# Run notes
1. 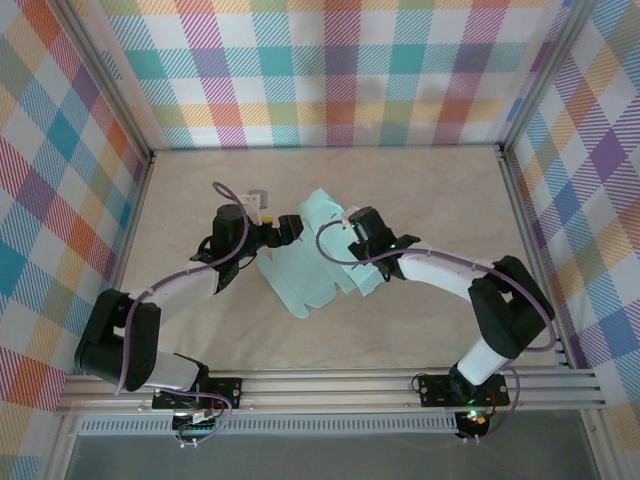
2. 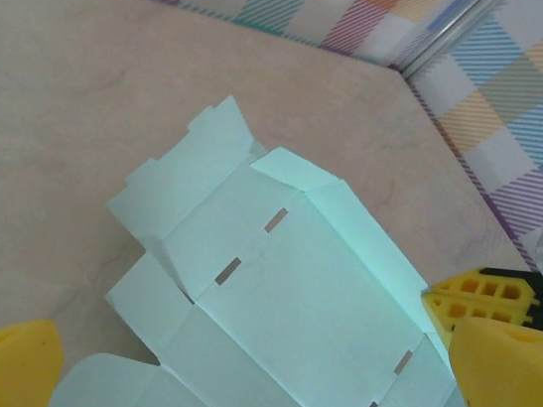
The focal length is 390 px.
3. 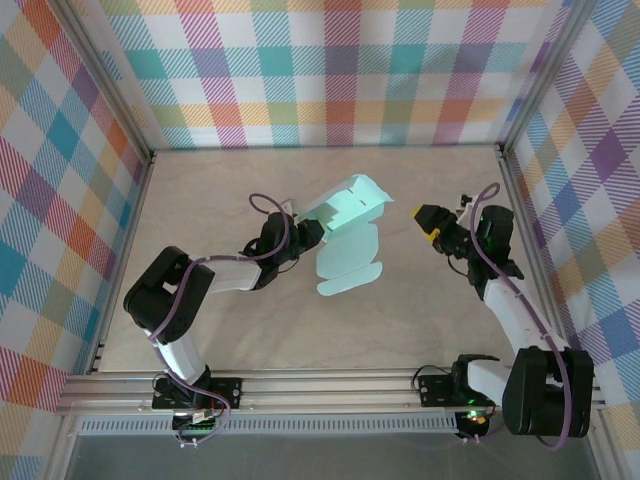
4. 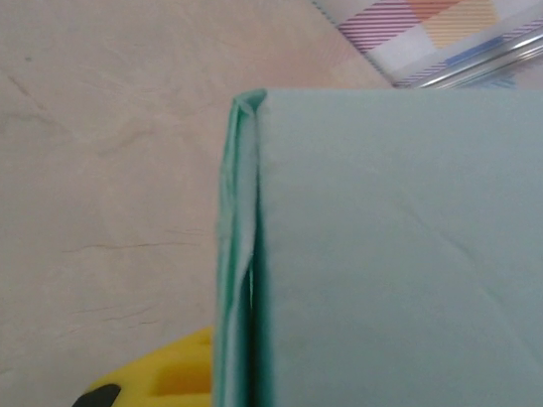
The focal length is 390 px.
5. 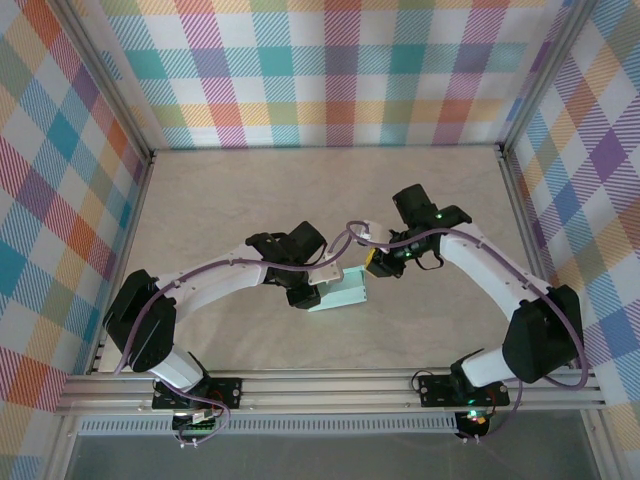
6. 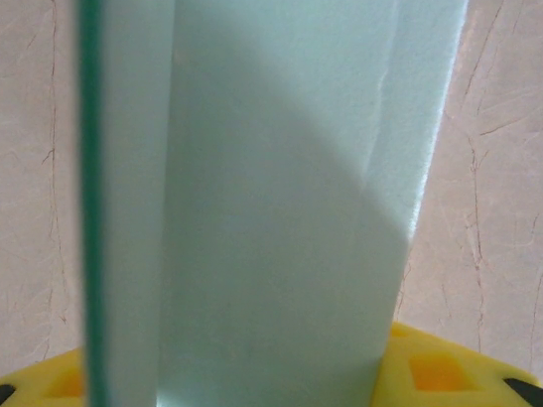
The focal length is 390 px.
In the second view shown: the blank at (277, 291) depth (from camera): 10.0 inches
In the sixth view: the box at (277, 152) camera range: 2.3 inches
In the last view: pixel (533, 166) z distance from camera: 6.7 inches
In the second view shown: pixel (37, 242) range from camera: 8.8 inches
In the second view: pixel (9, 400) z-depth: 2.9 inches
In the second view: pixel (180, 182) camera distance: 8.5 inches
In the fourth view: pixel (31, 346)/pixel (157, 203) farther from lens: Pixel (157, 203)
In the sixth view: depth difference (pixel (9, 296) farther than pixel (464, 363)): 3.9 inches
